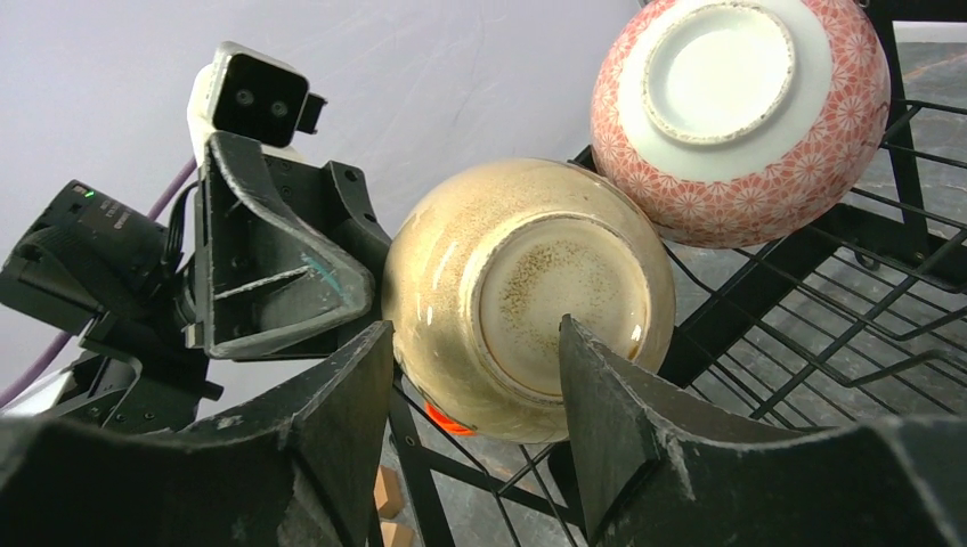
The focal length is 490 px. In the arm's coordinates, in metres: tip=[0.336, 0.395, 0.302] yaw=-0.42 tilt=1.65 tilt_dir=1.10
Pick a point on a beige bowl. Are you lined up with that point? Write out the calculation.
Beige bowl: at (525, 247)
Spot straight below the gripper: (475, 330)
Offset right in the image ≈ 0.022 m
Offset up in the image ≈ 0.019 m
Image right, in the arm's axes = (cos(yaw), sin(yaw)) = (cos(-0.42), sin(-0.42)) = (0.913, -0.408)
Image up, in the arm's axes = (-sin(yaw), cos(yaw)) = (0.408, 0.913)
Move = offset right · image right + offset up · image up = 0.022 · (0.913, -0.408) + 0.019 · (0.408, 0.913) = (0.028, 0.008) m
Target = tip + move = (0.336, 0.395) + (0.028, 0.008) = (0.364, 0.403) m
Length of the move = √(0.028² + 0.008²) = 0.029 m
Lined up (within 0.02 m)? 0.029 ≥ 0.02, so no
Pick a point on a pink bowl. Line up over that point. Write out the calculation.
Pink bowl: at (740, 111)
Spot straight below the gripper: (475, 330)
Offset right in the image ≈ 0.094 m
Offset up in the image ≈ 0.061 m
Image right, in the arm's axes = (cos(yaw), sin(yaw)) = (cos(-0.42), sin(-0.42)) = (0.913, -0.408)
Image up, in the arm's axes = (-sin(yaw), cos(yaw)) = (0.408, 0.913)
Move = offset right · image right + offset up · image up = 0.094 · (0.913, -0.408) + 0.061 · (0.408, 0.913) = (0.111, 0.017) m
Target = tip + move = (0.336, 0.395) + (0.111, 0.017) = (0.447, 0.412) m
Length of the move = √(0.111² + 0.017²) = 0.112 m
Lined up before moving (within 0.02 m)? 0.112 ≥ 0.02, so no
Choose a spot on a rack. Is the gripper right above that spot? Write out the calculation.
Rack: at (861, 291)
Spot straight below the gripper: (475, 330)
Offset right in the image ≈ 0.134 m
Offset up in the image ≈ 0.149 m
Image right, in the arm's axes = (cos(yaw), sin(yaw)) = (cos(-0.42), sin(-0.42)) = (0.913, -0.408)
Image up, in the arm's axes = (-sin(yaw), cos(yaw)) = (0.408, 0.913)
Move = offset right · image right + offset up · image up = 0.134 · (0.913, -0.408) + 0.149 · (0.408, 0.913) = (0.183, 0.081) m
Target = tip + move = (0.336, 0.395) + (0.183, 0.081) = (0.519, 0.476) m
Length of the move = √(0.183² + 0.081²) = 0.200 m
Lined up (within 0.02 m)? 0.200 ≥ 0.02, so no
